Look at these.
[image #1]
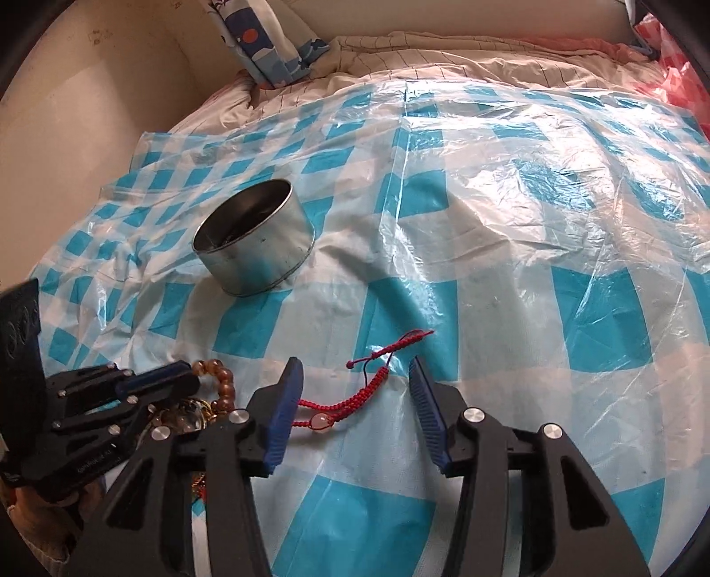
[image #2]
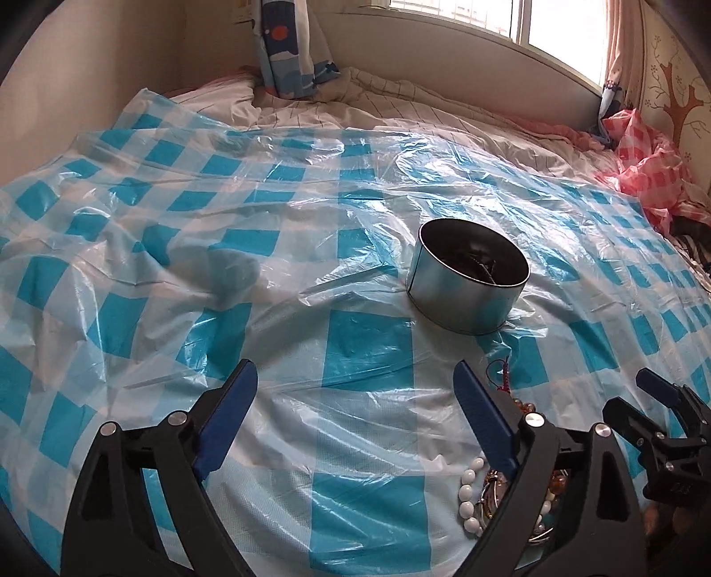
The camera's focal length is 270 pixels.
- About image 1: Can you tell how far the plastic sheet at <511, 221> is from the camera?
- Close to 13.7cm.
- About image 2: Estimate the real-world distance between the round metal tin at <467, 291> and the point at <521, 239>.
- Approximately 17.2cm.
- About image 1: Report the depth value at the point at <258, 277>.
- That's 19.1cm.
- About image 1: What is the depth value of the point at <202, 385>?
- Maybe 16.1cm.
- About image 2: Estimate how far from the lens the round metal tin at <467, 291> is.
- Around 17.4cm.
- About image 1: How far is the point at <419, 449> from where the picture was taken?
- Depth: 9.9cm.
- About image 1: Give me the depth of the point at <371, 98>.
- The depth is 39.0cm.
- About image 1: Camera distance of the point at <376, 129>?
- Approximately 29.9cm.
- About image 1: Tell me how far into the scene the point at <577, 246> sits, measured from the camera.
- 11.3cm, roughly.
